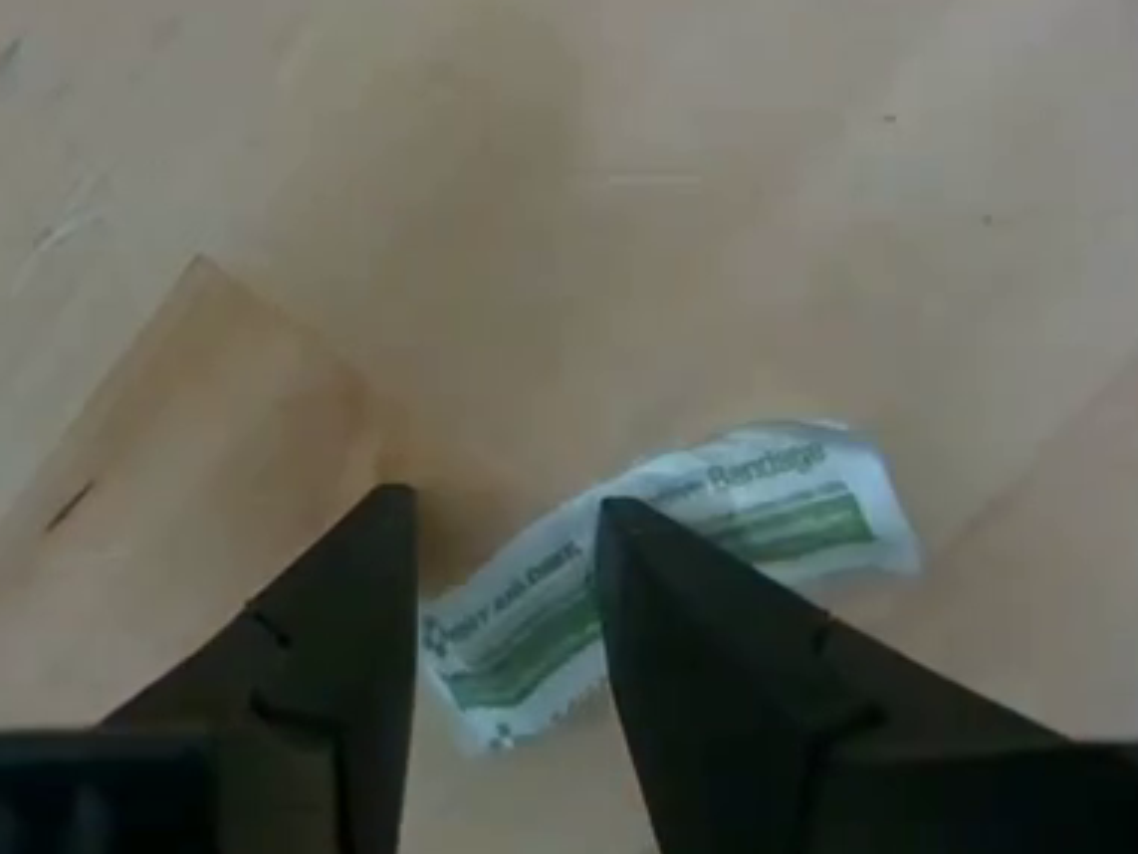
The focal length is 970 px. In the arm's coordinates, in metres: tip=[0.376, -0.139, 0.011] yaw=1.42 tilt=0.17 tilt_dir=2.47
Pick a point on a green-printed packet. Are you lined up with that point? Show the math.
Green-printed packet: pixel (748, 515)
Spot straight below the gripper: (510, 520)
Error right in the picture ≈ 0.027 m
Error up in the picture ≈ 0.002 m
Picture right, in the arm's axes = (cos(yaw), sin(yaw)) = (cos(1.42), sin(1.42)) = (0.150, 0.989)
Picture up, in the arm's axes = (-sin(yaw), cos(yaw)) = (-0.989, 0.150)
Move = error right × picture right + error up × picture up = 0.027 × (0.150, 0.989) + 0.002 × (-0.989, 0.150) = (0.002, 0.027) m
New position = tip + move = (0.376, -0.139) + (0.002, 0.027) = (0.378, -0.112) m
Length of the move = √(0.002² + 0.027²) = 0.027 m
Lined up (within 0.02 m)? 0.027 ≥ 0.02, so no
